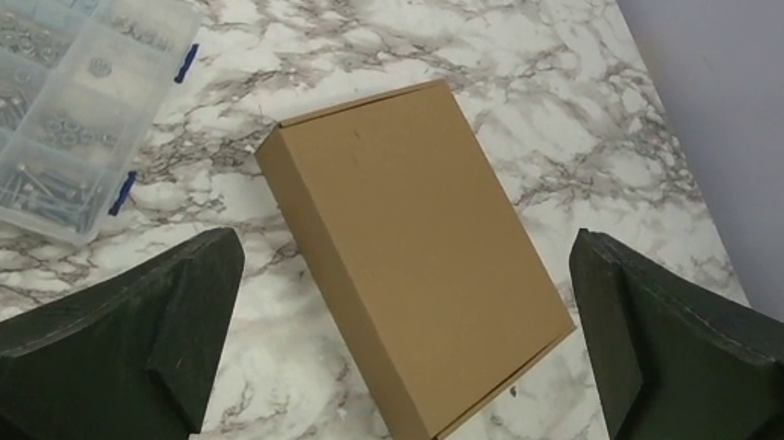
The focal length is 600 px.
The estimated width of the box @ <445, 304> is 18.5 cm.
